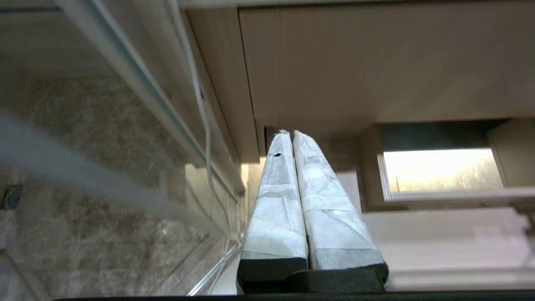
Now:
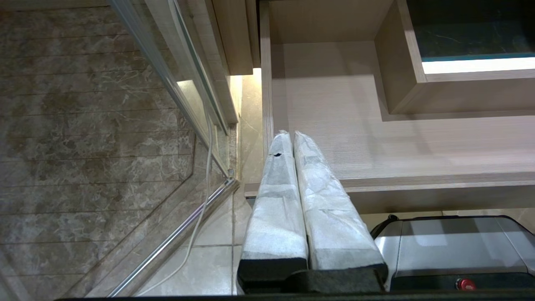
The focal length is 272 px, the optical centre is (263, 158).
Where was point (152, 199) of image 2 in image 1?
[175, 257]
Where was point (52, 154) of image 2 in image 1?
[90, 215]
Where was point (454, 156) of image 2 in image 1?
[416, 245]
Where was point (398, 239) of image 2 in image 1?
out of view
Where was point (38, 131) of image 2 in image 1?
[77, 193]
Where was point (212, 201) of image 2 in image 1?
[225, 260]
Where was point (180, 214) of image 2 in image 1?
[199, 271]
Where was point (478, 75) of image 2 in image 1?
[430, 198]
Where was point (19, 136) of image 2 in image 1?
[62, 198]
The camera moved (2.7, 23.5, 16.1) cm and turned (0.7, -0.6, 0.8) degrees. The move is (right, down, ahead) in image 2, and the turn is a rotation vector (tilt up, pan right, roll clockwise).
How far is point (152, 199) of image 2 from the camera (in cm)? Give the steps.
Match in image 1: (175, 257)
Lens distortion: small
Corrected for the turn = (175, 257) rotated by (-0.7, 0.6, -0.8) degrees = (179, 262)
Shift in y = 262 - 199 = 63 px
Pixels from centre = 262 - 158 = 104 px
Depth = (focal length × move down - pixels from centre × move ahead) / shift = (272 × 23.5 - 104 × 16.1) / 63 = (6392 - 1674.4) / 63 = 4717.6 / 63 = 74.9 cm
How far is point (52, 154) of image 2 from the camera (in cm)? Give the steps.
Match in image 1: (90, 215)
Lens distortion: small
Corrected for the turn = (90, 215) rotated by (-0.7, 0.6, -0.8) degrees = (94, 220)
Shift in y = 220 - 154 = 66 px
Pixels from centre = 220 - 158 = 62 px
Depth = (focal length × move down - pixels from centre × move ahead) / shift = (272 × 23.5 - 62 × 16.1) / 66 = (6392 - 998.2) / 66 = 5393.8 / 66 = 81.7 cm
